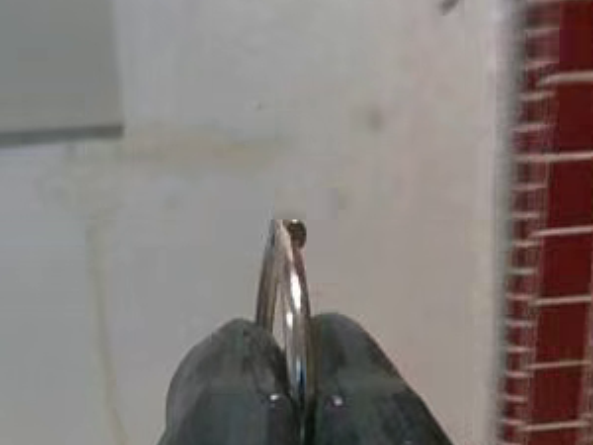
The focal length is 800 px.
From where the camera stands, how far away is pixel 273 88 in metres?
0.560

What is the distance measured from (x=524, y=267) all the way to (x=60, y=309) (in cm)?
34.3

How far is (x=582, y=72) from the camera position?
566 mm

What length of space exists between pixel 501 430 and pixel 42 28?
0.450 meters

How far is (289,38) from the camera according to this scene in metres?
0.554

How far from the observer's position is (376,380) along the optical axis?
0.078 meters

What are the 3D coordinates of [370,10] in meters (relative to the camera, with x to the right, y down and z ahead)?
(0.047, -0.139, 0.557)

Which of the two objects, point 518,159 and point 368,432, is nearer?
point 368,432

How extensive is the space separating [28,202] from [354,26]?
0.838 feet

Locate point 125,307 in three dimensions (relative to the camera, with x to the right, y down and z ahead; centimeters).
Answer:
(-12.9, 6.4, 58.8)

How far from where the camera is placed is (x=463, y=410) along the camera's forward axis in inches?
25.00

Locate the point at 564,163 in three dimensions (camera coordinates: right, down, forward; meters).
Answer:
(0.182, -0.039, 0.580)

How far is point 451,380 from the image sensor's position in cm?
62.8

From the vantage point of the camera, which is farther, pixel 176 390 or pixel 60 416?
pixel 60 416

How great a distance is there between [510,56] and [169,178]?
0.248 meters

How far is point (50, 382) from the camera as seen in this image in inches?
23.49

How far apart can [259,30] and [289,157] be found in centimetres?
8.7

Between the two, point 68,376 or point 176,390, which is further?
point 68,376

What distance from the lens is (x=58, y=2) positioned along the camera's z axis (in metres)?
0.525

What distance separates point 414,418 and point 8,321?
0.559 metres

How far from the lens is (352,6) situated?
1.821ft
